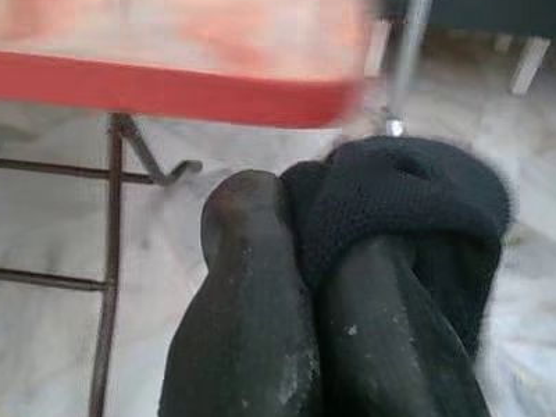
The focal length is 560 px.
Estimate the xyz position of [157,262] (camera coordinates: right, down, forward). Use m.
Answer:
(-0.223, 0.099, 1.030)

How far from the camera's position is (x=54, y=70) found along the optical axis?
16.6 cm

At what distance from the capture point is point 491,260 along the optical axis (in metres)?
0.087

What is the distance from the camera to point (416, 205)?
0.081 meters

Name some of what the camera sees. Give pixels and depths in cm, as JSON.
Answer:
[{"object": "black cloth", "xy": [405, 193], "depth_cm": 8.2}]

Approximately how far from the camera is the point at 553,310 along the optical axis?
1.032 metres

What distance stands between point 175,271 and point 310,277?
97.0 cm

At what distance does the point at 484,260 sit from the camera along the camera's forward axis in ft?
0.281

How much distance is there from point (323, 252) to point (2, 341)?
961 mm

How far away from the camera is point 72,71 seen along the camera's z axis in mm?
165

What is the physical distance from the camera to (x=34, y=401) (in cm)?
83.6

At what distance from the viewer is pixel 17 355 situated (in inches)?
34.68

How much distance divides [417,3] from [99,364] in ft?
2.043

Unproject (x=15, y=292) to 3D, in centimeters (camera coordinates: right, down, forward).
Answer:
(-45.5, 14.7, 95.8)
